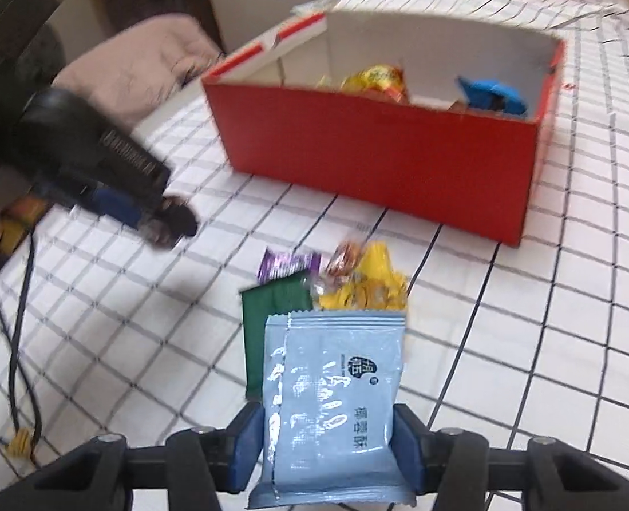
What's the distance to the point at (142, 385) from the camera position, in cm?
I'd estimate 27.0cm.
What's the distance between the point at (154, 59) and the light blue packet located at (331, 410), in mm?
They're about 1190mm apart.
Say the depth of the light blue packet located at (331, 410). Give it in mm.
131mm, roughly.
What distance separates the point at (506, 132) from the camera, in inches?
I'd say 9.1in.
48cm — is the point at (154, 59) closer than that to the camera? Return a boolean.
false
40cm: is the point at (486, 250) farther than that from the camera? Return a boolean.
false
